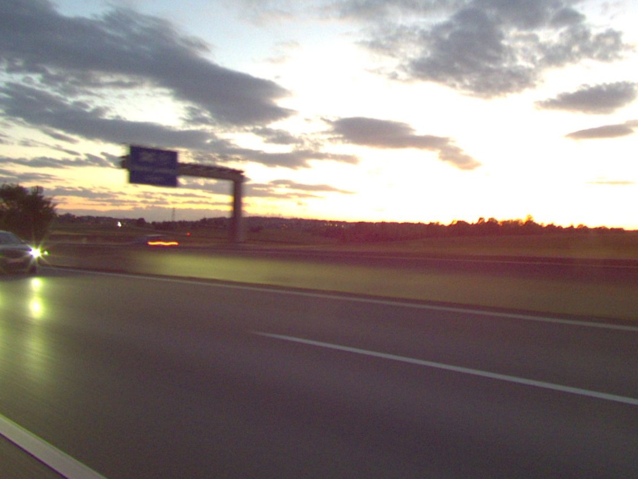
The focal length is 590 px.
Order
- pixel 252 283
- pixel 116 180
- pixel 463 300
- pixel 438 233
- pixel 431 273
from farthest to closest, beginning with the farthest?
pixel 116 180 > pixel 252 283 > pixel 438 233 > pixel 431 273 > pixel 463 300

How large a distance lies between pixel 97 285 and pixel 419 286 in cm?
926

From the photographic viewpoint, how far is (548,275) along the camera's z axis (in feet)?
32.1

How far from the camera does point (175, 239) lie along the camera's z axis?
44.7 m

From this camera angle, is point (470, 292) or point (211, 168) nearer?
point (470, 292)

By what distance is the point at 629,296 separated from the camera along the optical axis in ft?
28.9

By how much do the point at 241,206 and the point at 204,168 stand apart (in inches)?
181

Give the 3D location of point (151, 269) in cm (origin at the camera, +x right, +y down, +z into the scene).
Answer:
(-533, 92, 1943)

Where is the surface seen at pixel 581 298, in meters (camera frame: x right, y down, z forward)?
(4.31, 0.95, 9.34)

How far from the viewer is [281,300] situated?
476 inches

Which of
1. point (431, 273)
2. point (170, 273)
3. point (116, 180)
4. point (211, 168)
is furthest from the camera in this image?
point (211, 168)

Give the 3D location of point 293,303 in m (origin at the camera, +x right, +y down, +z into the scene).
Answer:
(-0.48, 1.22, 11.72)

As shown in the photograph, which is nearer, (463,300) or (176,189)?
(463,300)

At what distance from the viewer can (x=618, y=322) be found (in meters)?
8.59

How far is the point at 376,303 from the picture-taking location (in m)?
11.3

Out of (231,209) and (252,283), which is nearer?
(252,283)

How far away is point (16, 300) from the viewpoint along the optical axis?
43.4ft

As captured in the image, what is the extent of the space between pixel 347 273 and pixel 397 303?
2119 millimetres

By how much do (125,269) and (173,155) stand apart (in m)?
28.4

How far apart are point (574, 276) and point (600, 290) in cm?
49

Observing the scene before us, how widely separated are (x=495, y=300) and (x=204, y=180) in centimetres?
4280

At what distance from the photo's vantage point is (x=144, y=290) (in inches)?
585

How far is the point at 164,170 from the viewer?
155ft
